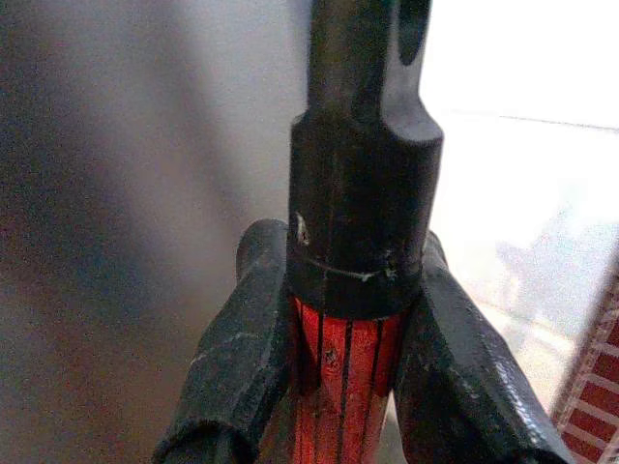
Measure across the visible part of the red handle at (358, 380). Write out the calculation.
Actual size ~ 1.8 cm
Edge pixels: (300, 380), (392, 380)
Apparent size = 392 - 300 = 92 px
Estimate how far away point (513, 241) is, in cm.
42.2
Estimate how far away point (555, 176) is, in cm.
35.9
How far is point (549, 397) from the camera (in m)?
0.500
